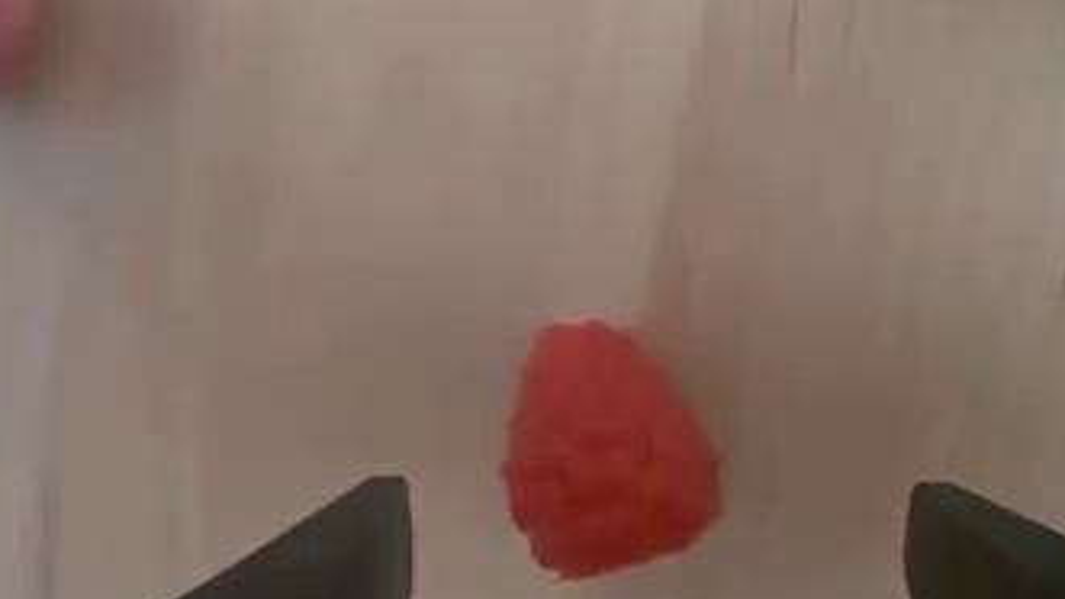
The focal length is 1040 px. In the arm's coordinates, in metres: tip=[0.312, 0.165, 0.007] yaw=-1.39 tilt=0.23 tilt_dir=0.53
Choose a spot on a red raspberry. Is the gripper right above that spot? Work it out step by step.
Red raspberry: pixel (612, 471)
Spot straight below the gripper: (677, 538)
Error right in the image ≈ -0.007 m
Error up in the image ≈ 0.008 m
Image right, in the arm's axes = (cos(yaw), sin(yaw)) = (cos(-1.39), sin(-1.39)) = (0.180, -0.984)
Image up, in the arm's axes = (-sin(yaw), cos(yaw)) = (0.984, 0.180)
Move = error right · image right + error up · image up = -0.007 · (0.180, -0.984) + 0.008 · (0.984, 0.180) = (0.007, 0.008) m
Goal = tip + move = (0.312, 0.165) + (0.007, 0.008) = (0.319, 0.173) m
Distance to move = √(0.007² + 0.008²) = 0.011 m
Lined up (within 0.02 m)? 0.011 < 0.02, so yes
